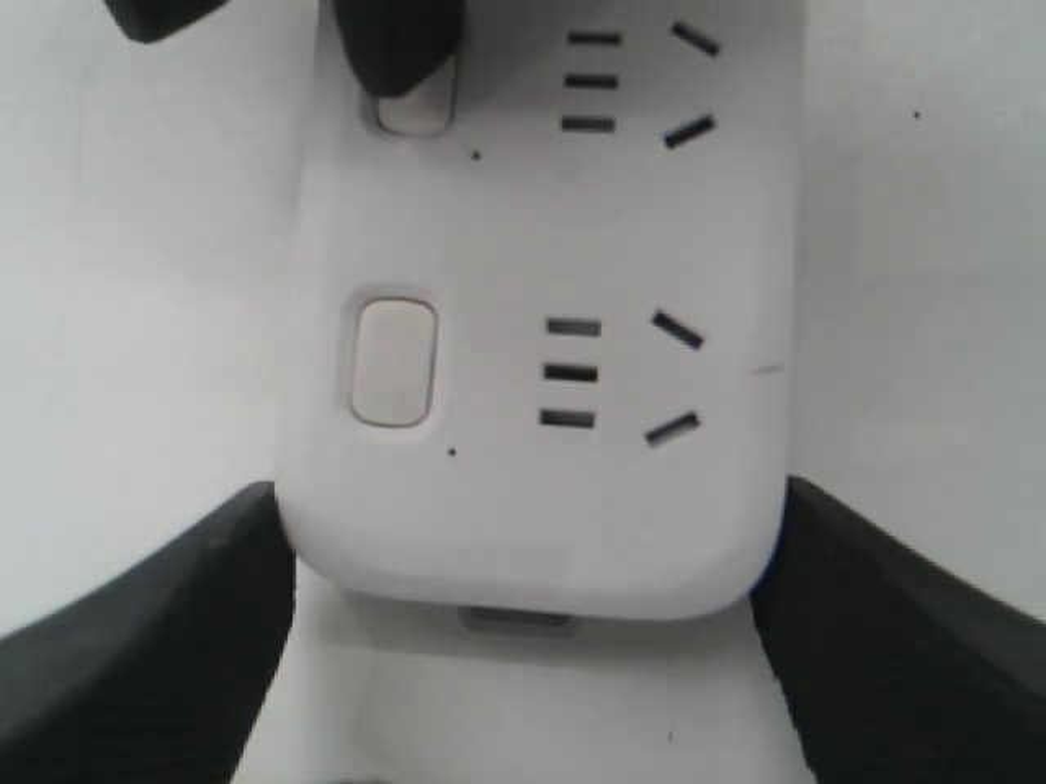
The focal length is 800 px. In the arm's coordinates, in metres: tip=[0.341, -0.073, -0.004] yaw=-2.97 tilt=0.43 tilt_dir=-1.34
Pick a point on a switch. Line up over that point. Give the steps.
Switch: pixel (397, 327)
Where the gripper would land: (531, 569)
Gap right in the image ~ -0.019 m
Gap up in the image ~ 0.035 m
Image right, in the arm's axes = (cos(yaw), sin(yaw)) = (cos(-2.97), sin(-2.97)) = (-0.985, -0.171)
Image up, in the arm's axes = (-sin(yaw), cos(yaw)) = (0.171, -0.985)
Move = gap right * image right + gap up * image up = -0.019 * (-0.985, -0.171) + 0.035 * (0.171, -0.985) = (0.025, -0.031) m
Target = tip + move = (0.341, -0.073) + (0.025, -0.031) = (0.366, -0.104) m
Length of the move = sqrt(0.025**2 + (-0.031)**2) = 0.040 m
Lined up already (within 0.02 m)? 0.040 >= 0.02, so no
